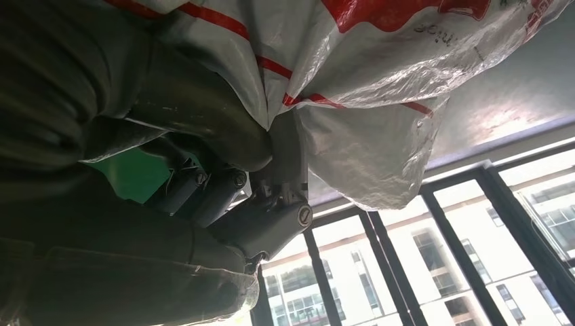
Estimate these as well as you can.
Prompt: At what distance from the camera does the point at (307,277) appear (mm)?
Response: Around 2909 mm.

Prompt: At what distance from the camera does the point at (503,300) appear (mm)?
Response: Around 2606 mm.

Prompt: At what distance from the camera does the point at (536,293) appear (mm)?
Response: Around 2586 mm.

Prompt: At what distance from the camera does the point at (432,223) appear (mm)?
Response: Around 2996 mm.

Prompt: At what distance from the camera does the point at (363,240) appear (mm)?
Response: Around 2997 mm.

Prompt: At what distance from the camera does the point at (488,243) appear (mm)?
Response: Around 2826 mm.

